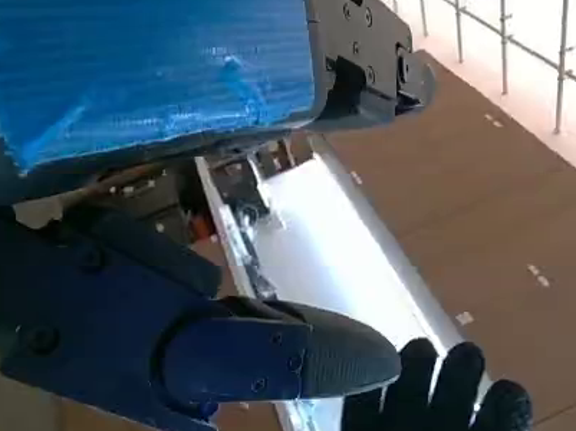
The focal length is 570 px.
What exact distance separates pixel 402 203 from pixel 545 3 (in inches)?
61.45

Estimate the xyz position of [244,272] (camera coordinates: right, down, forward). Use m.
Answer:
(-0.206, 0.277, 2.763)

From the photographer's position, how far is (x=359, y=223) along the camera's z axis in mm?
2897

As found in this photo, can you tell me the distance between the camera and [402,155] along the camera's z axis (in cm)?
297.9

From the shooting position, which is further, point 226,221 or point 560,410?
point 226,221

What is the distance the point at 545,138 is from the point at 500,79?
2.119ft

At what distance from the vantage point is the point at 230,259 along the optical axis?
269.8 cm

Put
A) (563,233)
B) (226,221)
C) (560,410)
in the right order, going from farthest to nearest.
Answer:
(226,221) > (563,233) > (560,410)

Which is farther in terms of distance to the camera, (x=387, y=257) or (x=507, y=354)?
(x=387, y=257)

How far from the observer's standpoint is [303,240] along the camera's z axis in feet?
10.485

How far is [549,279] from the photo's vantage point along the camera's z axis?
2.174m

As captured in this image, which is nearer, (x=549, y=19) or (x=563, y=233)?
(x=563, y=233)

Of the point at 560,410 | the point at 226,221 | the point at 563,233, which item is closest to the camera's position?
the point at 560,410

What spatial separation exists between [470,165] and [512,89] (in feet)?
3.338

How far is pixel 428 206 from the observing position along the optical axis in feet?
8.741

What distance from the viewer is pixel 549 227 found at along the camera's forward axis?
2356mm

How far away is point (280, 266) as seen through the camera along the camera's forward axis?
308.9 centimetres

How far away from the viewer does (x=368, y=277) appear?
2.863 m

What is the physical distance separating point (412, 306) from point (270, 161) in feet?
5.559

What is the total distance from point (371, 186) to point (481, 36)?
1594mm

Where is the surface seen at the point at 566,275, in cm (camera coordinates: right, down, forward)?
(110.6, 23.6, 215.9)

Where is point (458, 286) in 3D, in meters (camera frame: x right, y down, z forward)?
(0.707, 0.294, 2.286)

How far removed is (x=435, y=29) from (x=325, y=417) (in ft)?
9.945
